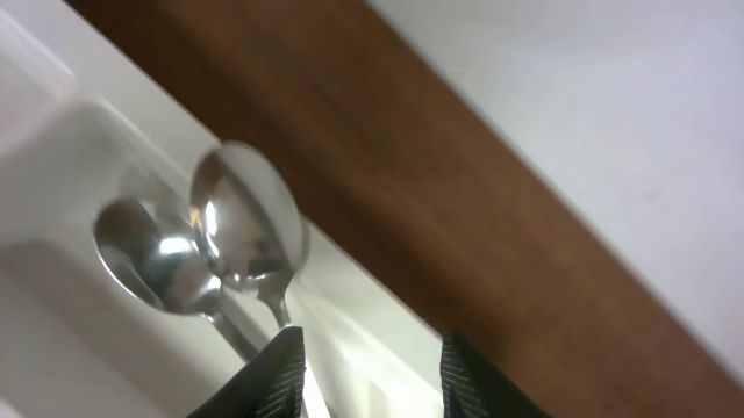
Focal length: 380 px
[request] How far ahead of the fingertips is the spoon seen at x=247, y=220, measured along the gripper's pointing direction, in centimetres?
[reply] 7 centimetres.
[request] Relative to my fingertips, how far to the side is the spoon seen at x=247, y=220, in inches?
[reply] 2 inches to the left.
